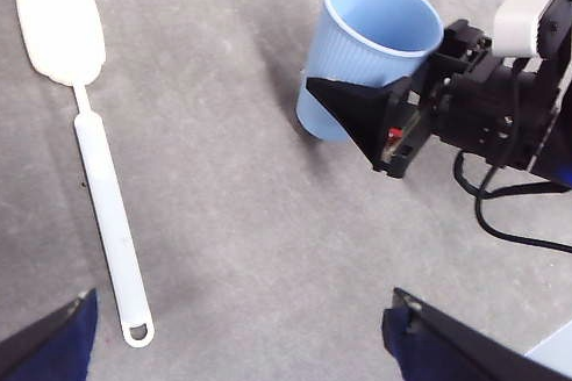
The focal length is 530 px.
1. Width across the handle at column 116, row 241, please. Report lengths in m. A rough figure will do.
Maybe 0.02m.
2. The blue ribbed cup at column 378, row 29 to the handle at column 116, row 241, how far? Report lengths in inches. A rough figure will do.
Approximately 10in.
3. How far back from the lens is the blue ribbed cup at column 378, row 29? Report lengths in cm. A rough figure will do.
About 40cm from the camera.
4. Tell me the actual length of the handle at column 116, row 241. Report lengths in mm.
My estimate is 167mm.
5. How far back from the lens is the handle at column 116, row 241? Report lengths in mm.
345mm, roughly.
